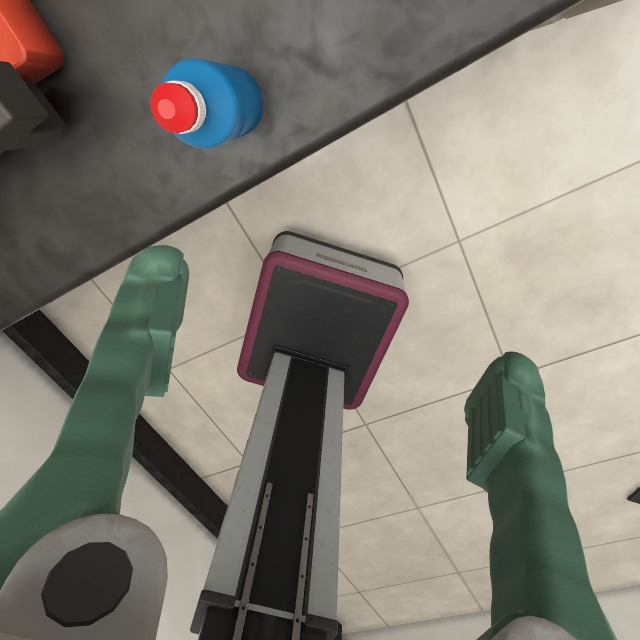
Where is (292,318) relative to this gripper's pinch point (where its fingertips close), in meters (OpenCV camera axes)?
(-0.078, -0.009, 0.920)

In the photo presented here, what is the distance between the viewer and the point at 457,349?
135.0 centimetres

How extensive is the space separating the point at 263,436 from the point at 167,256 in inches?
30.36

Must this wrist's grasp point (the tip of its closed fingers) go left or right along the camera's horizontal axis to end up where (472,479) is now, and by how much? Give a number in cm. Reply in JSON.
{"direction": "right", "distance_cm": 3.7}

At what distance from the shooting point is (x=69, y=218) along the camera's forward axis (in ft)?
1.355

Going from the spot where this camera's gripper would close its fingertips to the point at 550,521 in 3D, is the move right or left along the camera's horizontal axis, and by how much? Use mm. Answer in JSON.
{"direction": "right", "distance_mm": 41}

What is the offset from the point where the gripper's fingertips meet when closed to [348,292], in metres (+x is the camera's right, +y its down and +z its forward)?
(0.066, -0.074, 0.870)

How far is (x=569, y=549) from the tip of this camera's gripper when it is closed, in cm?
8.2

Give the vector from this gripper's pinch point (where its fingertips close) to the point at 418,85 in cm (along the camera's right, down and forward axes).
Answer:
(7.7, -20.1, 19.8)

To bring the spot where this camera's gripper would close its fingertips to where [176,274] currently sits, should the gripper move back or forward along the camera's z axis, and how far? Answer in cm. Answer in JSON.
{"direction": "back", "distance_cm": 2.1}

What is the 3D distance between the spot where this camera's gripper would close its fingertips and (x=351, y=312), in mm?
902

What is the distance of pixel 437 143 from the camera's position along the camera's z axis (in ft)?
3.415

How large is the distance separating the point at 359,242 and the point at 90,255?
0.855 meters

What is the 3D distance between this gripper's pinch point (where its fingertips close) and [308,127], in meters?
0.281

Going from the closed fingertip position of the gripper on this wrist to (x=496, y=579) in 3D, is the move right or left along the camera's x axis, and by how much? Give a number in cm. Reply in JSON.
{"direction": "right", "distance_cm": 3.1}

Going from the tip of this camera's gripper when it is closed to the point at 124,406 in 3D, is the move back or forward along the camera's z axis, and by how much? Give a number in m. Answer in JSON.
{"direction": "back", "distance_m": 0.061}

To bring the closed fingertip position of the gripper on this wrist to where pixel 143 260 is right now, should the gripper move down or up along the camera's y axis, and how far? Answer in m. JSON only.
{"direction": "up", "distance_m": 0.022}

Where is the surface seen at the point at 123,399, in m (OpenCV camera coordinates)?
(-0.037, 0.015, 0.075)

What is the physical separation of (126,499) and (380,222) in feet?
4.351

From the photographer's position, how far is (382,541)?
6.298ft
